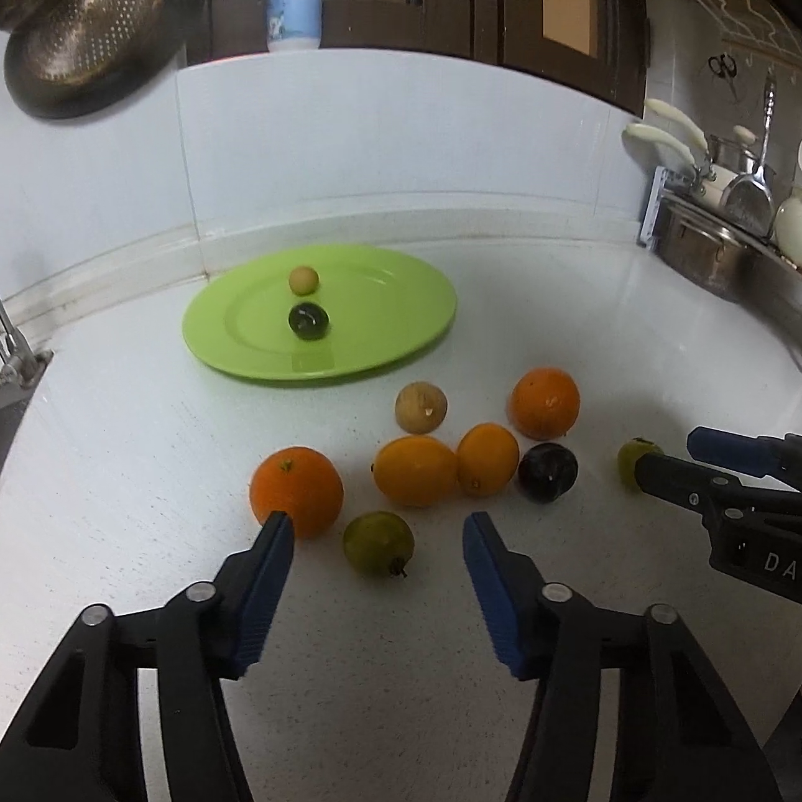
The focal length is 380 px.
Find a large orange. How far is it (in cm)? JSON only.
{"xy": [297, 481], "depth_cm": 15.0}
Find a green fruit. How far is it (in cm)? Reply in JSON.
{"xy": [377, 539], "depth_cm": 14.1}
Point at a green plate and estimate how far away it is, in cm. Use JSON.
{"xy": [387, 304], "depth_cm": 30.2}
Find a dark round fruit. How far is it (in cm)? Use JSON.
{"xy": [546, 472], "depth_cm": 16.3}
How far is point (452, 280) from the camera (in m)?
0.356
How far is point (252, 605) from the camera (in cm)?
7.5
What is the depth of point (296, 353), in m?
0.253
